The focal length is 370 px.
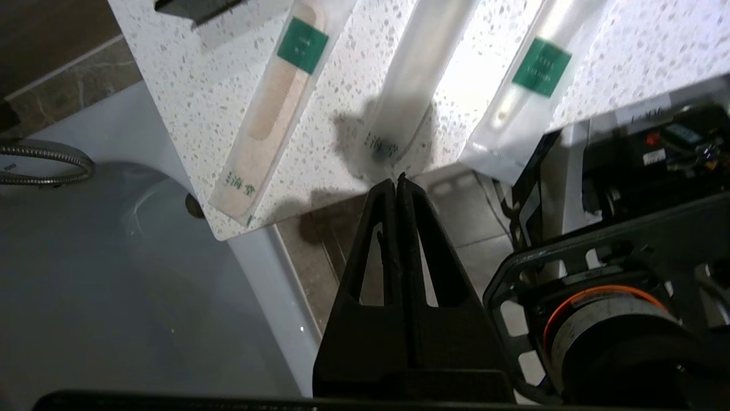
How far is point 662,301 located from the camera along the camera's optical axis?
268 millimetres

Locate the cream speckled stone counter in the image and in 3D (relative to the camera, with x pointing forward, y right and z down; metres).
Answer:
(353, 85), at (0.255, -0.009, -0.086)

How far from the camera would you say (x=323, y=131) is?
267 millimetres

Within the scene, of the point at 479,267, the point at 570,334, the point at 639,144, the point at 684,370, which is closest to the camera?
the point at 684,370

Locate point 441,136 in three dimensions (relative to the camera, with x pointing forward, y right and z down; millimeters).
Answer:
(255, 51, -52)

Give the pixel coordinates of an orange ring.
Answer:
(611, 287)

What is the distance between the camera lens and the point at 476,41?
23.5cm

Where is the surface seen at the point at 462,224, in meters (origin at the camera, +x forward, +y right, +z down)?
(1.143, 0.292, 0.037)

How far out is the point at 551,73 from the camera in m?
0.23

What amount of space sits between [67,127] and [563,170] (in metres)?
0.92

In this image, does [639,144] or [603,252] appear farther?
[639,144]

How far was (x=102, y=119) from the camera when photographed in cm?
53.3

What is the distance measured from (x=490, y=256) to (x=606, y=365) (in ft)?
3.24

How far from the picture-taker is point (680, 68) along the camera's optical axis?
0.720 feet

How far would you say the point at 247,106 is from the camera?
0.886ft

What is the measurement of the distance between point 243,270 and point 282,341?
135mm

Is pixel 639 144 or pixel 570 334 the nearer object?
pixel 570 334

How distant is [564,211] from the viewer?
32.74 inches
